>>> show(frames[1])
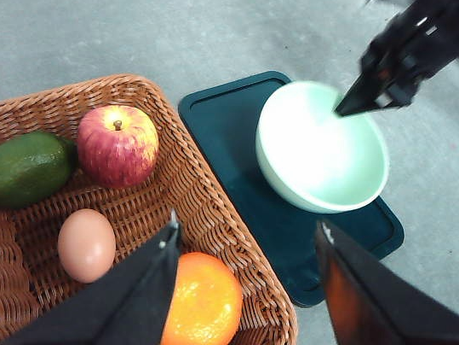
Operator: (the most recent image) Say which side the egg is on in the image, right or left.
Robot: Left
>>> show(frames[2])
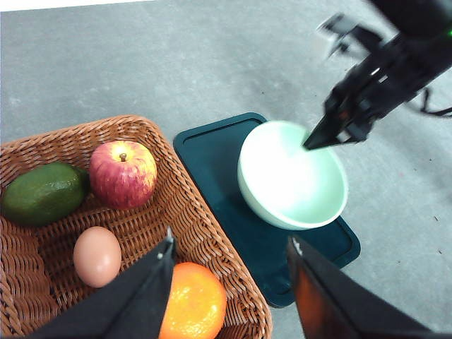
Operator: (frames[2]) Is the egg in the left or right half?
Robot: Left
